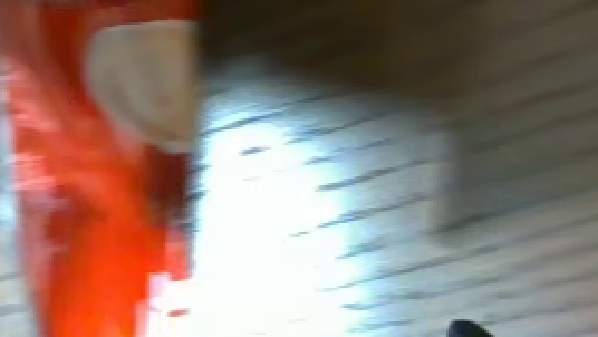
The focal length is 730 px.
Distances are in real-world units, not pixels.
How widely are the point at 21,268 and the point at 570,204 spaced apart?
8.5cm

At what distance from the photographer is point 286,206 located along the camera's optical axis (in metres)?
0.110

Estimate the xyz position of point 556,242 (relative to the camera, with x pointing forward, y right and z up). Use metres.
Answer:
(0.115, 0.038, -0.011)

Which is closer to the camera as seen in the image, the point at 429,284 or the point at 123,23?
the point at 123,23

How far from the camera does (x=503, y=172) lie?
109 millimetres

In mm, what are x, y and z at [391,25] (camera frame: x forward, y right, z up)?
(98, 12, 19)

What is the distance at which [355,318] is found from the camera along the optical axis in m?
0.121

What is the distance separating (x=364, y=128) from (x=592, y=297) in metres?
0.047

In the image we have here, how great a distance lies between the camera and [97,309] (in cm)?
9.7

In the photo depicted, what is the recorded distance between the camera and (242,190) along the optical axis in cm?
10.9

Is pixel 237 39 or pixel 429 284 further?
pixel 429 284

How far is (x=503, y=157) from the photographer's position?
0.108 meters

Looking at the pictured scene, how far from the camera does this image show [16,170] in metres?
0.093

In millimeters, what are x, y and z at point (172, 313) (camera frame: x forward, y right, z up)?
(103, -18, -21)

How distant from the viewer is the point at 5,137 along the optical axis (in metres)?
0.104

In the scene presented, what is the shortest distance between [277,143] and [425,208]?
0.024 metres

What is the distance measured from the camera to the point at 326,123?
0.104 meters

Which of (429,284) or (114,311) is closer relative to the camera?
(114,311)
